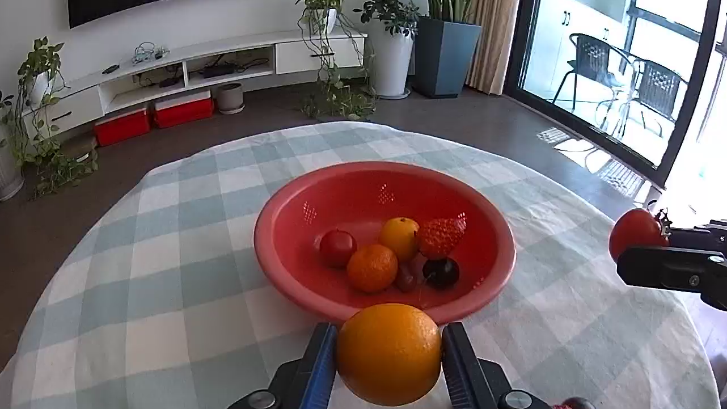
Input: If columns are counted from the image's left edge, is the orange @ (388, 348)'s column number minus the tomato @ (637, 227)'s positive or negative?
(1) positive (2) negative
Output: 2
Input: If a photographer sorted just the strawberry @ (438, 235) and the orange @ (388, 348) into near and far layers, would the orange @ (388, 348) go in the foreground or the background?
(1) the foreground (2) the background
Output: 1
Input: After exchanging the two side halves of this picture, would the right half contain the tomato @ (637, 227)?
(1) no (2) yes
Output: 1
Input: Suppose one were moved onto the camera's line of sight to the other, both keeping their distances. Which of the strawberry @ (438, 235) or the orange @ (388, 348) would be blocked?
(1) the strawberry (2) the orange
Output: 1
Input: By the rule that equal-sized things look smaller with distance, which of two equal-sized objects at these positions would seem smallest, the tomato @ (637, 227) or the dark fruit @ (442, 273)?
(1) the tomato (2) the dark fruit
Output: 2
